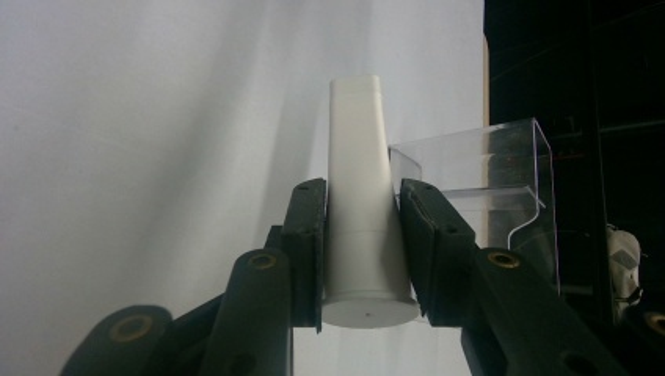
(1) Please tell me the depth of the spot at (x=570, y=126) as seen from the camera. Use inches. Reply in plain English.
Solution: Maybe 59.8in.
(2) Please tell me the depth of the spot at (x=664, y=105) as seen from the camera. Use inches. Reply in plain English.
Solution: Maybe 60.0in.
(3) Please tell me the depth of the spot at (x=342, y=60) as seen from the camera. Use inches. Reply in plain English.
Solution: Maybe 9.1in.
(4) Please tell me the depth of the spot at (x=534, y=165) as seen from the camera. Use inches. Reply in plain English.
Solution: Maybe 7.6in.
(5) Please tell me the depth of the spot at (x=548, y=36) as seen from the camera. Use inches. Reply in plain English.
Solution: Maybe 63.9in.
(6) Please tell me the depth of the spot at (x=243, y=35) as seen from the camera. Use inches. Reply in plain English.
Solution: Maybe 6.6in.
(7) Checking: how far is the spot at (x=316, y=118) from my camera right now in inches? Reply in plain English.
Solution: I'd estimate 8.0in.
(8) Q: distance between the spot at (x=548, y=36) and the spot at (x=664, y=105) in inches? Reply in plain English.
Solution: Around 23.0in, point to point.
